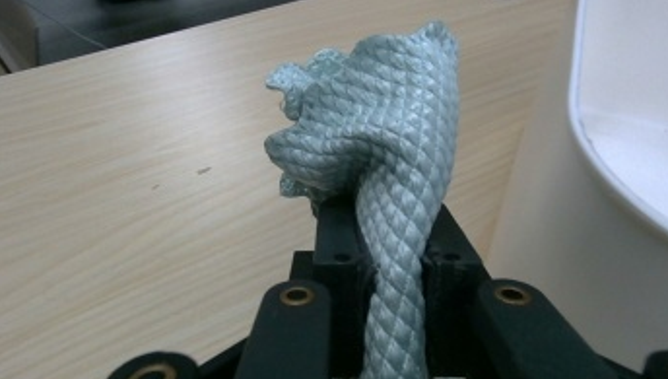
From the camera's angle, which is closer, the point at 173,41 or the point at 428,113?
the point at 428,113

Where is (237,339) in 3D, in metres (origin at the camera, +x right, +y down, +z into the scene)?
(-0.048, 0.075, 0.211)

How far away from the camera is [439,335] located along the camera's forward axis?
0.078 m

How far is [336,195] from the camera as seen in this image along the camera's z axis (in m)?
0.101

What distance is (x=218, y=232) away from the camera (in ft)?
0.839

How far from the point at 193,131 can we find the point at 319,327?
0.930ft

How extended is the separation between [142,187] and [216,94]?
0.345 ft

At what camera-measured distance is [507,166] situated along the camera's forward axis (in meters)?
0.281

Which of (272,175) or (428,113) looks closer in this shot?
(428,113)

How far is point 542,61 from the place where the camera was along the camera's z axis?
362mm

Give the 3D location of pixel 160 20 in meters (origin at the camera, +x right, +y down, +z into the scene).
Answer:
(-0.701, -0.682, 1.730)

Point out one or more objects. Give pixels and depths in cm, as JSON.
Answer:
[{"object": "bunched cloth", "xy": [371, 148], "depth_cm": 8.9}]

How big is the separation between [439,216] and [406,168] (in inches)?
0.59

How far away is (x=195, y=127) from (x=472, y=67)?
23.5 centimetres

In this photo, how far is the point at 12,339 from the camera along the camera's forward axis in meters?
0.217

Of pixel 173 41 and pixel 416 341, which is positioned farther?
pixel 173 41

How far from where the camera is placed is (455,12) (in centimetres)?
42.5

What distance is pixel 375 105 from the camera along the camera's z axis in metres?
0.092
